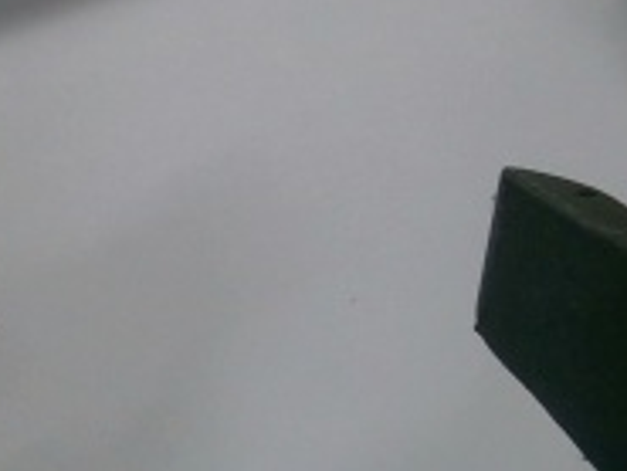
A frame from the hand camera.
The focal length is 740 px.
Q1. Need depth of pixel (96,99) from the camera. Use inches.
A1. 7.9 inches

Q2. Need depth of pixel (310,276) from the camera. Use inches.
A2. 7.9 inches

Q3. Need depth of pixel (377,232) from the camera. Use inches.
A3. 8.5 inches

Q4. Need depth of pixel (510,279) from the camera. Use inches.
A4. 4.2 inches

